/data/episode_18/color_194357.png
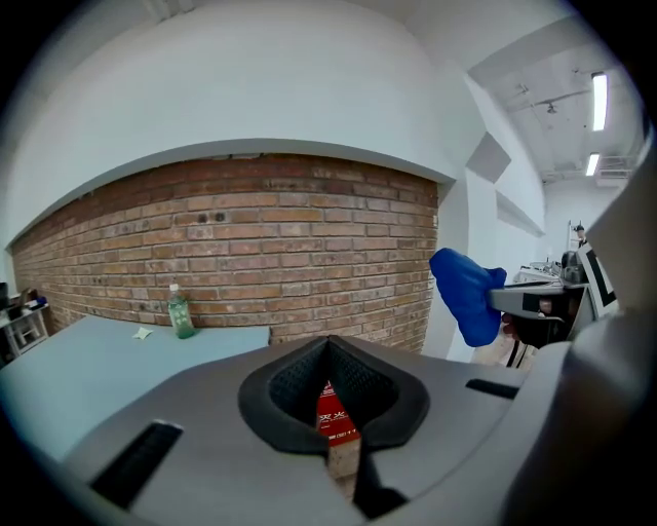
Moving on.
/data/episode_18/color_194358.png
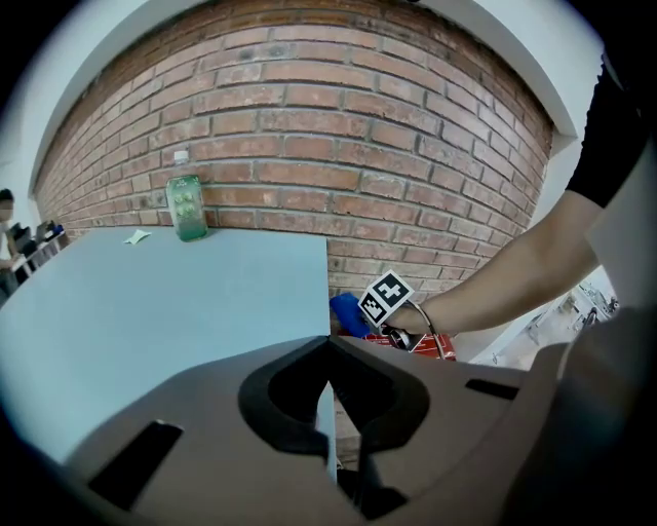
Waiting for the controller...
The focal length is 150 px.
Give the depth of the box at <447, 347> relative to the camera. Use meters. It's 0.403 metres away.
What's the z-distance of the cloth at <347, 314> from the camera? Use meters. Maybe 0.413 metres.
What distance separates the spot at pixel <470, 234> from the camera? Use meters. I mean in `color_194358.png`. I'd say 0.417 metres.
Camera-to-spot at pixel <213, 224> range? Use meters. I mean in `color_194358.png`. Somewhere near 0.370 metres.
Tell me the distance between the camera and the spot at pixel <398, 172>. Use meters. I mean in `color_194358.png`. I'd say 0.325 metres.
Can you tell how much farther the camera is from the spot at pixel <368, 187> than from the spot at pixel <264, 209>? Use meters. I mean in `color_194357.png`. Around 0.101 metres deeper.
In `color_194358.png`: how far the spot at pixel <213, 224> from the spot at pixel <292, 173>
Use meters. 0.259 metres or so.
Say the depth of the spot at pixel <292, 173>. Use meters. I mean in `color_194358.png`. 0.322 metres or so.
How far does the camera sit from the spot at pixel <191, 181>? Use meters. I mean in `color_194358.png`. Roughly 0.242 metres from the viewpoint.
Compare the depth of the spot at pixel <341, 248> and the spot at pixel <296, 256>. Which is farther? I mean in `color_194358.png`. The spot at pixel <341, 248> is deeper.
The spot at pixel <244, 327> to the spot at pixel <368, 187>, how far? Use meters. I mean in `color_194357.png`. 0.799 metres or so.
